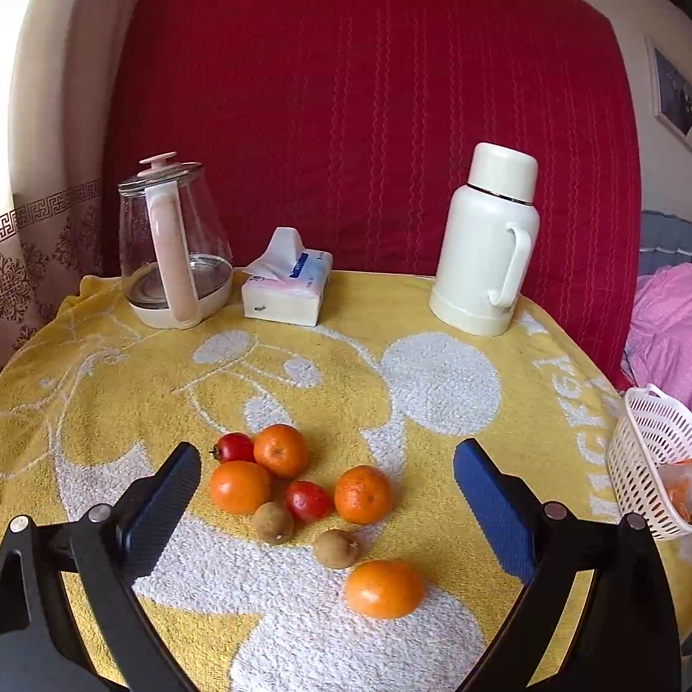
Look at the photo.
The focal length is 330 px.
<question>Need depth of the yellow towel from the camera. Give it in metres. Roughly is fine.</question>
<answer>0.25</answer>
<question>Depth estimate for the red quilted cover at [337, 121], please. Give it in metres. Roughly is fine.</question>
<answer>0.66</answer>
<question>Let me know the depth of the tissue pack. Give it in metres. Roughly is fine.</question>
<answer>0.37</answer>
<question>teleop here, will the tissue pack fit between the pads at 0.04 meters open? Write 1 for yes and 0 for no.</question>
<answer>0</answer>
